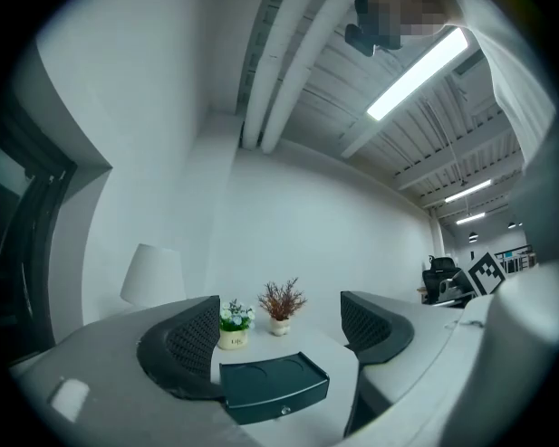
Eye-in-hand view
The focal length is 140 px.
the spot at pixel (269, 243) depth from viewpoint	1.28 m
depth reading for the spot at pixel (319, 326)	1.22 m
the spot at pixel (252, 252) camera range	1.20 m
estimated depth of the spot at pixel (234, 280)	1.09 m
